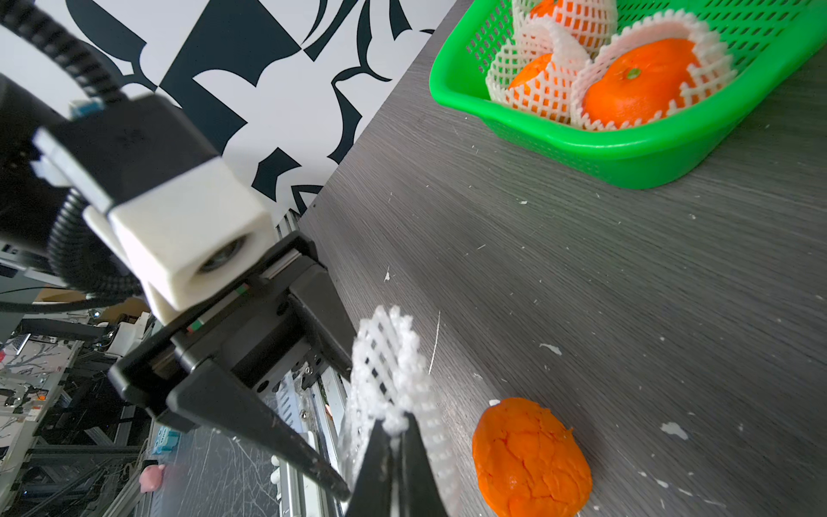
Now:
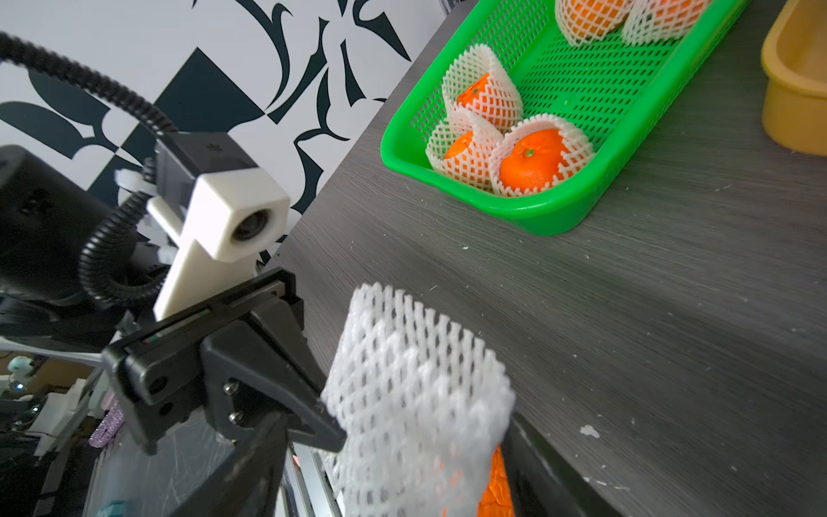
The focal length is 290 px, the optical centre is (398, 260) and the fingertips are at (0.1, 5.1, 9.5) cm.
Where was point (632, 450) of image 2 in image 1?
[736, 462]
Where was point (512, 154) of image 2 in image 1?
[606, 77]
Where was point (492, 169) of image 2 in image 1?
[574, 99]
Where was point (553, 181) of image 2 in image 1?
[668, 109]
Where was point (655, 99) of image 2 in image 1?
out of view
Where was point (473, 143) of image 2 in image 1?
[551, 64]
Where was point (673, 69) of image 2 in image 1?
out of view
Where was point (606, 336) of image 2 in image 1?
[712, 319]
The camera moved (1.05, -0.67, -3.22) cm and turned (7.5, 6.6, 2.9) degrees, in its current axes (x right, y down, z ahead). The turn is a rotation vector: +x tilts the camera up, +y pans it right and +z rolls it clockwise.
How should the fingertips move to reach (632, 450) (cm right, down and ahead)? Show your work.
In image 1: (736, 462)
Lens distortion: small
Without the rotation = (736, 462) rotated by (-7.5, -6.6, -2.9) degrees = (703, 477)
Disparity in x = 703 - 632 = 71 px
Pixels from centre = 703 - 398 = 305 px
Depth = (focal length × move right - pixels from centre × move ahead) / disparity = (290 × 1.05 - 305 × (-3.22)) / 71 = (304.5 - (-982.1)) / 71 = 1286.6 / 71 = 18.1 cm
Right of the camera ≈ 14.7 cm
Down from the camera ≈ 11.1 cm
Offset = (right, down, depth) - fingertips = (14.7, 11.1, 18.1) - (0.1, 5.1, 9.5) = (14.6, 6.0, 8.6) cm
Would closing now pinch that exact spot? no
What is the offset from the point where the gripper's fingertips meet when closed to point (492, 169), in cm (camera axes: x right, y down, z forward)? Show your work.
In image 1: (574, 99)
Lens distortion: small, but non-square pixels can throw off triangulation
Depth ≈ 26.2 cm
Right of the camera ≈ 8.5 cm
Down from the camera ≈ -7.7 cm
Offset = (right, down, depth) - fingertips = (8.5, -7.7, 26.2) - (0.1, 5.1, 9.5) = (8.4, -12.8, 16.7) cm
Would closing now pinch that exact spot? no
